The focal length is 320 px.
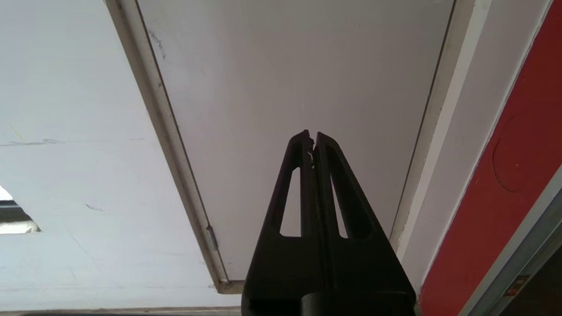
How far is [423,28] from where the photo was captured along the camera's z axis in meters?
0.531

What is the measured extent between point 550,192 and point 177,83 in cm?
65.5

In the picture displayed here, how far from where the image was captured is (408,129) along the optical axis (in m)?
0.669

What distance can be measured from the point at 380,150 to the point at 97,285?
3.340 feet

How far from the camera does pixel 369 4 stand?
50.7cm

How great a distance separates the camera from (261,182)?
77.5cm

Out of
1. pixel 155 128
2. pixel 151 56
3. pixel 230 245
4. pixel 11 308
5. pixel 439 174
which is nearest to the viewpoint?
pixel 151 56

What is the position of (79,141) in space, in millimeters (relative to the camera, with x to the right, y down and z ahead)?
(-419, -34, 660)

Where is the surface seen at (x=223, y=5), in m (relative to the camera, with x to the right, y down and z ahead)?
(-0.093, -0.247, 0.510)

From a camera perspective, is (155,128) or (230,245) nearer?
(155,128)

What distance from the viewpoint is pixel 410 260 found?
3.066 ft

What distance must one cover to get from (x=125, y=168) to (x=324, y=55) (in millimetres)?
494

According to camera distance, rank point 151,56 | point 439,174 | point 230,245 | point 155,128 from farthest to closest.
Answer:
point 230,245 → point 439,174 → point 155,128 → point 151,56

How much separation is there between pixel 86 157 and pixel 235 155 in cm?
32.0

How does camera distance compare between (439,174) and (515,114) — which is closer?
(515,114)

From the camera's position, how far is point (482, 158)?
0.652m

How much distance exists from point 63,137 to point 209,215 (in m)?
0.386

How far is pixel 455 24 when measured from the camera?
1.728ft

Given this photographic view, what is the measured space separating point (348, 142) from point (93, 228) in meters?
0.714

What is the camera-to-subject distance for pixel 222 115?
649mm

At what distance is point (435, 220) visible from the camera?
2.632 ft

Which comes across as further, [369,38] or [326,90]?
[326,90]

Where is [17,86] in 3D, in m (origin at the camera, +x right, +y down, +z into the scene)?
(-0.482, -0.132, 0.579)
